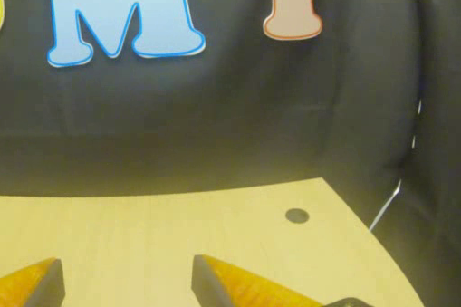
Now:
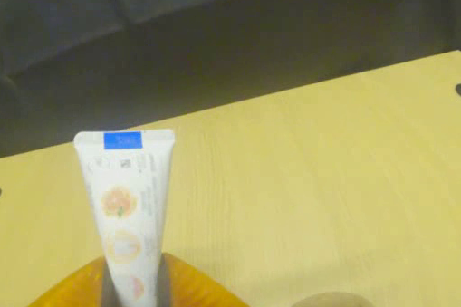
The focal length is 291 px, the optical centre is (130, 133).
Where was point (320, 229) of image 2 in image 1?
[134, 280]
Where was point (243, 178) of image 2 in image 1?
[103, 245]
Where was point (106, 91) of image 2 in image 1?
[37, 167]
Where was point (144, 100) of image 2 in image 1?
[61, 178]
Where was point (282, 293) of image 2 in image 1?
[104, 306]
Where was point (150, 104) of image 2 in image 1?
[65, 182]
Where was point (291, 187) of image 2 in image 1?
[128, 255]
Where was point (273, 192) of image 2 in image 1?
[117, 256]
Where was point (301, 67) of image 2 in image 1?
[173, 178]
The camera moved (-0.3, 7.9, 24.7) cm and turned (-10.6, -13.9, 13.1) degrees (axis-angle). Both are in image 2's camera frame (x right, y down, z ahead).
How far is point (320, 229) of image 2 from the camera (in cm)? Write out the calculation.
Match in image 1: (134, 280)
Lens distortion: too large to triangulate
Depth by eye ≈ 21.3 cm
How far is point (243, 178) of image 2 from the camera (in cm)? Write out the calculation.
Match in image 1: (103, 245)
Lens distortion: too large to triangulate
Depth by eye ≈ 31.6 cm
